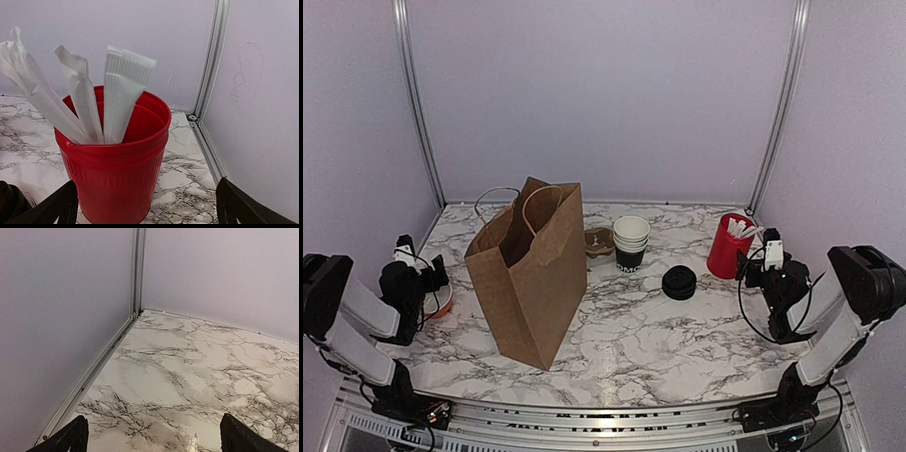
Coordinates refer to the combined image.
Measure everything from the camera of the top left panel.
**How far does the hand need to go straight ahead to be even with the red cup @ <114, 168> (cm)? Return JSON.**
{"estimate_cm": 1.5}

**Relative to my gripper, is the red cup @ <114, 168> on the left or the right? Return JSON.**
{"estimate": "left"}

